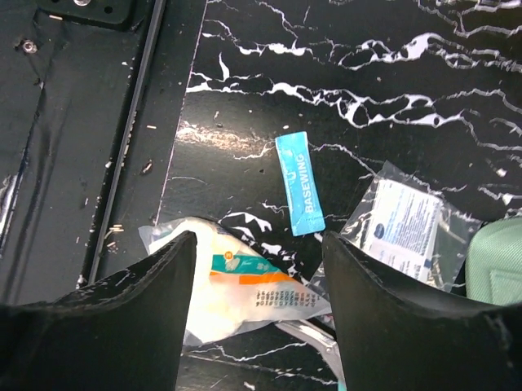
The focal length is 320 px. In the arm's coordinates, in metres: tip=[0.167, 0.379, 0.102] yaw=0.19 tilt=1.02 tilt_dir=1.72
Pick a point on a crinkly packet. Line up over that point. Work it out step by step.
Crinkly packet: pixel (241, 281)
Where the gripper would land: (254, 242)
Gap right in the image ≈ -0.010 m
Gap up in the image ≈ -0.027 m
Image right, in the arm's axes = (cos(yaw), sin(yaw)) = (cos(0.19), sin(0.19)) = (0.982, 0.189)
Image up, in the arm's axes = (-sin(yaw), cos(yaw)) = (-0.189, 0.982)
Move = gap right × image right + gap up × image up = -0.010 × (0.982, 0.189) + (-0.027) × (-0.189, 0.982) = (-0.005, -0.028) m
Goal = tip + move = (0.167, 0.379) + (-0.005, -0.028) = (0.162, 0.351) m
Length of the move = √((-0.005)² + (-0.028)²) = 0.028 m
Lined up to begin with (within 0.02 m)? 0.028 ≥ 0.02, so no
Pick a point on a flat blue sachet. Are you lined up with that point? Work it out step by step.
Flat blue sachet: pixel (300, 183)
Where the gripper would land: (254, 242)
Gap right in the image ≈ 0.034 m
Gap up in the image ≈ 0.043 m
Image right, in the arm's axes = (cos(yaw), sin(yaw)) = (cos(0.19), sin(0.19)) = (0.982, 0.189)
Image up, in the arm's axes = (-sin(yaw), cos(yaw)) = (-0.189, 0.982)
Move = gap right × image right + gap up × image up = 0.034 × (0.982, 0.189) + 0.043 × (-0.189, 0.982) = (0.025, 0.049) m
Goal = tip + move = (0.167, 0.379) + (0.025, 0.049) = (0.192, 0.428) m
Length of the move = √(0.025² + 0.049²) = 0.055 m
Lined up (within 0.02 m)? 0.055 ≥ 0.02, so no
